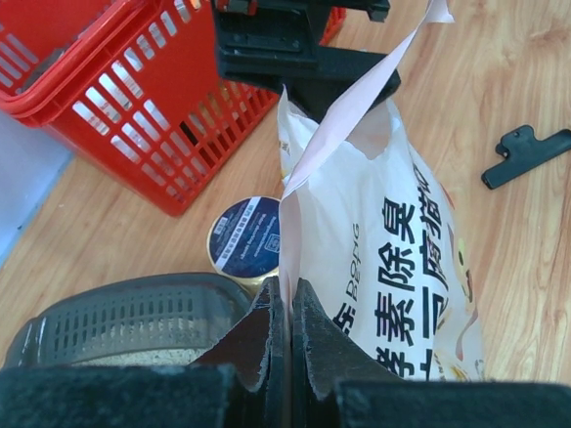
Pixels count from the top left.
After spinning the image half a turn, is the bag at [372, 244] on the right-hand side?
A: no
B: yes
A

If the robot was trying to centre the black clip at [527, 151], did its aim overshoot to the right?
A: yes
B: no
B

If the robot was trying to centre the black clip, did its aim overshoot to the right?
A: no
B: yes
A

